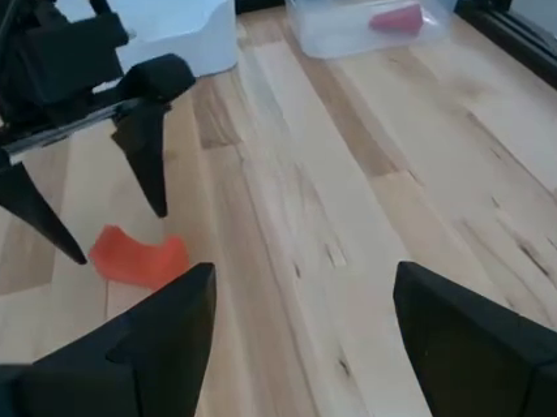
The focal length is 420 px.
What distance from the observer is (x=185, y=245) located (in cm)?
33.2

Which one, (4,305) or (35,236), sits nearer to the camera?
(4,305)

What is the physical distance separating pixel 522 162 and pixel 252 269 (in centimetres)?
25.3

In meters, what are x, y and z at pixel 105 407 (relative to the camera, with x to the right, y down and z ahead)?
(-0.021, 0.024, 0.049)

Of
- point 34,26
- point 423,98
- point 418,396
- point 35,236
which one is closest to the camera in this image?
point 34,26

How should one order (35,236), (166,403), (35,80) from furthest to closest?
(35,236) → (35,80) → (166,403)

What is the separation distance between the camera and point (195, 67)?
1.587ft

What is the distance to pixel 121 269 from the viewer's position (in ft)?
0.97

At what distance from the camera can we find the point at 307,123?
42.6cm

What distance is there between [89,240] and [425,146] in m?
0.31

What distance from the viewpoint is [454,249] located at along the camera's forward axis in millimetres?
313

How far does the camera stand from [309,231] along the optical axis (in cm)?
33.3

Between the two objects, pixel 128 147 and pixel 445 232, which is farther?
pixel 445 232

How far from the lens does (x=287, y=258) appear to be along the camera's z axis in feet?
1.04

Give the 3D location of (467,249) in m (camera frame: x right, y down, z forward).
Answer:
(0.138, 0.030, 0.312)

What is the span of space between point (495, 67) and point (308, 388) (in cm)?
41.0

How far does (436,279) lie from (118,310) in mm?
257

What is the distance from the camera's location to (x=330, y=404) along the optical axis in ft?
0.81

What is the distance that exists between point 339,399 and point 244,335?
72mm

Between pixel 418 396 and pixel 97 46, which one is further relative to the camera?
pixel 418 396

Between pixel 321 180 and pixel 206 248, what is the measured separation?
11.6 centimetres

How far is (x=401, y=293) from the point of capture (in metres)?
0.10

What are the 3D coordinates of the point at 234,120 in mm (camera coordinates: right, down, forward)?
(-46, -91, 438)
